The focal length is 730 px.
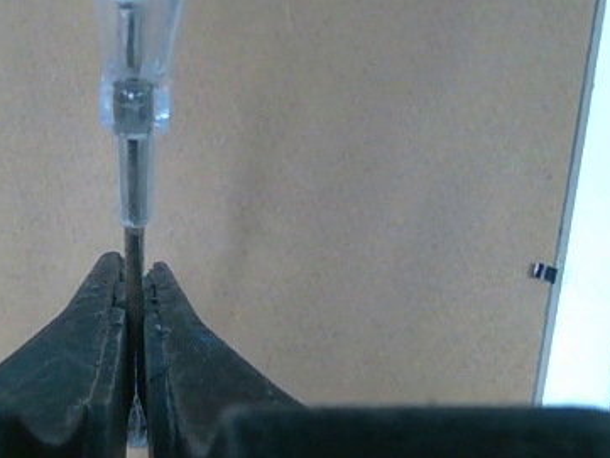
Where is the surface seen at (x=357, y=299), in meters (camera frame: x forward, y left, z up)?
(0.216, -0.014, -0.020)

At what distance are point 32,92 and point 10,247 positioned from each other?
0.154 feet

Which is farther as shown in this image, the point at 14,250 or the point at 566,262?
the point at 566,262

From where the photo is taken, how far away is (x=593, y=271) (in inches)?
8.87

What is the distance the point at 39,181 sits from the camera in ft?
0.67

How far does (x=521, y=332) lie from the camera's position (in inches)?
8.74

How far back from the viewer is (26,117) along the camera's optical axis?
205 millimetres

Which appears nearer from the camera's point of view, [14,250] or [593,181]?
[14,250]

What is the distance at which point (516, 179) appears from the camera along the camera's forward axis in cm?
22.4

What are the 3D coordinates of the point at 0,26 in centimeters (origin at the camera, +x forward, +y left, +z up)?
(20.5, 9.1, 6.1)

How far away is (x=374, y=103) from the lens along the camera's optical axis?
0.22 meters

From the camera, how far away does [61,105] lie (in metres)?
0.21

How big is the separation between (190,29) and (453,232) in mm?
96

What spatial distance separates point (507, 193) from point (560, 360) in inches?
1.89

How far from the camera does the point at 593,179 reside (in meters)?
0.23

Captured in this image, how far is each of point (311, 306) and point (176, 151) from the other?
5.9cm

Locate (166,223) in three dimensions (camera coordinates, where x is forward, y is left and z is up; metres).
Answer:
(0.210, 0.040, 0.001)

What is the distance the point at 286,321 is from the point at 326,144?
5.2 cm

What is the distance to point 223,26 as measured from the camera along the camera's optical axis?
215 millimetres

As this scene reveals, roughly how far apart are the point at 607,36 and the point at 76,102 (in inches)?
6.11
